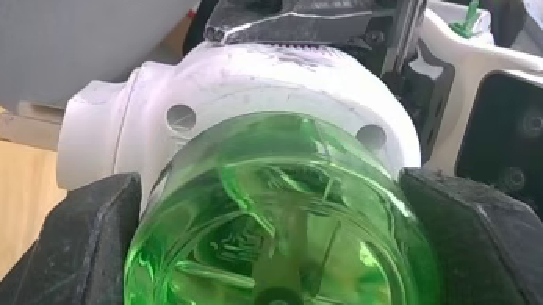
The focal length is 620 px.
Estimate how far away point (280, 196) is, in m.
0.081
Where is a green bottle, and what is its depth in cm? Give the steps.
Location: (277, 296)
Endpoints: (125, 276), (438, 276)
Size in pixels = 438 - 125 = 313 px
Actual size ≈ 4.1 cm
Depth = focal length × actual size / size in pixels = 620 × 4.1 / 313 = 8.1 cm
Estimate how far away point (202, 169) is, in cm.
8.7
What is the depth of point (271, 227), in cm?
8.2
